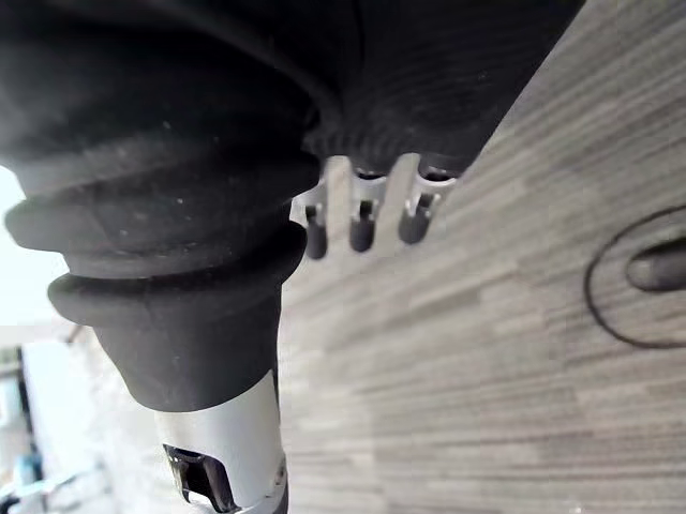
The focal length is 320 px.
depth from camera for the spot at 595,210 about 45.8 cm
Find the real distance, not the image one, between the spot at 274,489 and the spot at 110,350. about 15.7 cm
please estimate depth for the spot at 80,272 about 9.2 cm
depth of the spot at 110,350 about 10.7 cm
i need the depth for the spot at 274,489 about 20.8 cm
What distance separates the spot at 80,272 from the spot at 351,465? about 88.0 cm
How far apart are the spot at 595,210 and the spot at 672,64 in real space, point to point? about 19.2 cm
